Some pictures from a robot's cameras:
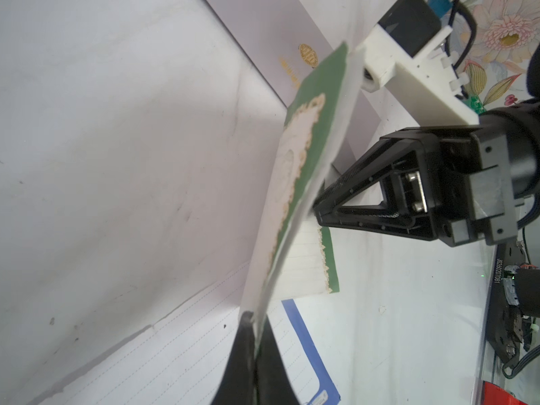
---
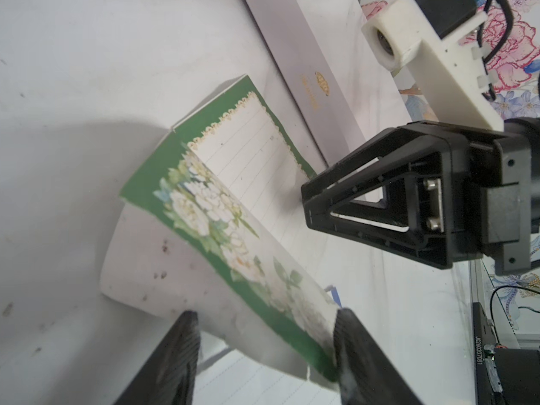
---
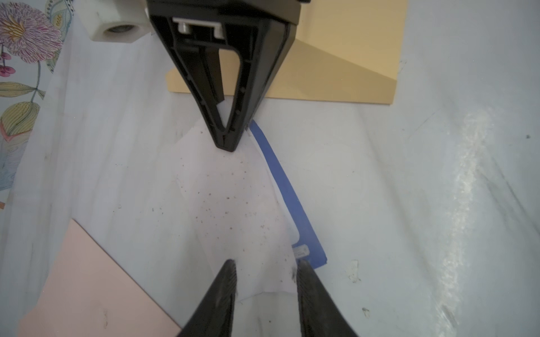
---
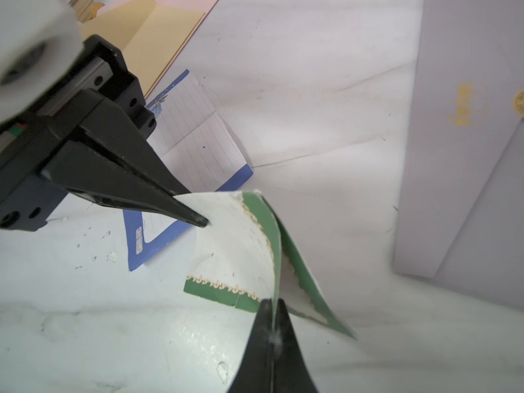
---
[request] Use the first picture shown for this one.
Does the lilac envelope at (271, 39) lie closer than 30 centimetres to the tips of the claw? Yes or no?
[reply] yes
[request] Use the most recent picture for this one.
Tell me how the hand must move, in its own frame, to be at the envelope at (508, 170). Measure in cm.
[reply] 13.7 centimetres to the right, 4.0 centimetres up and 5.6 centimetres forward
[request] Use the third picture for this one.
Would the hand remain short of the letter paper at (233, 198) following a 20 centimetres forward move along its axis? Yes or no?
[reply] no
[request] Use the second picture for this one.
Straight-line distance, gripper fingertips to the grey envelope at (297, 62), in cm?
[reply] 22.3 centimetres
